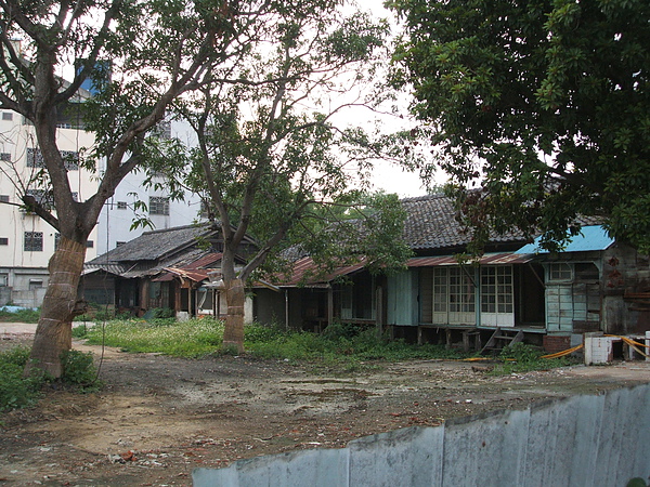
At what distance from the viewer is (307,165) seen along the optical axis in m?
14.8

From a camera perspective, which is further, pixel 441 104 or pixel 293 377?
pixel 293 377

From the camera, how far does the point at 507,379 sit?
39.5 feet

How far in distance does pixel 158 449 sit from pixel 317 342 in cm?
1221

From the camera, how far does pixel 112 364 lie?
14.5 m

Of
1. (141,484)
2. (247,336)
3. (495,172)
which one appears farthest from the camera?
(247,336)

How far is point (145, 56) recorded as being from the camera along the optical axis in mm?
11758

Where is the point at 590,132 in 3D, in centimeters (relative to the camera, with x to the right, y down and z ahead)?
(402, -168, 937)

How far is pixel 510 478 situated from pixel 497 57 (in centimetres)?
685

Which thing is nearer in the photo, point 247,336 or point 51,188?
point 51,188

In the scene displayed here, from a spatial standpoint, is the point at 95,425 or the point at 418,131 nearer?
the point at 95,425

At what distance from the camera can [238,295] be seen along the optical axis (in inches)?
633

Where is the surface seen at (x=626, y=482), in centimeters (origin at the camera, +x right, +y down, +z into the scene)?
(271, 215, 557)

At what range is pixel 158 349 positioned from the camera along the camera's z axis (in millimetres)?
18328

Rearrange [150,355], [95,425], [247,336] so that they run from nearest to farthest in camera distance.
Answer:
[95,425] < [150,355] < [247,336]

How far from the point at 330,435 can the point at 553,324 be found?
1005 centimetres

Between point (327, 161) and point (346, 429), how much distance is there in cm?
837

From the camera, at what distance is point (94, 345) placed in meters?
19.6

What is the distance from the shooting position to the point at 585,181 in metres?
9.46

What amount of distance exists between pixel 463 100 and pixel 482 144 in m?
1.26

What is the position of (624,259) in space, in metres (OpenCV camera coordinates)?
(7.12, 0.37, 14.73)

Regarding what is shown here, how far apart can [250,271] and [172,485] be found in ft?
36.8

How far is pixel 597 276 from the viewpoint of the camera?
14.9 meters
